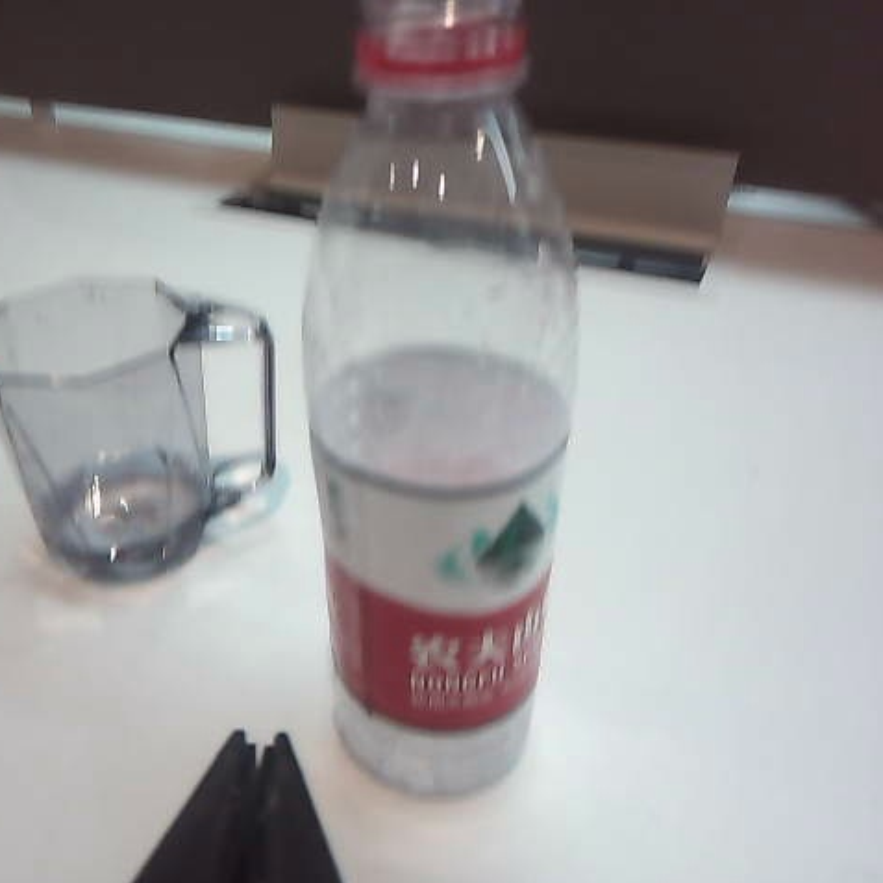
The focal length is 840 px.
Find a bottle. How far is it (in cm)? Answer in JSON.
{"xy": [443, 286], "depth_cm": 16.5}
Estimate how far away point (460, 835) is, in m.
0.250
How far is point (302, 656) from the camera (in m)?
0.306
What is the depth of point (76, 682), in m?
0.302
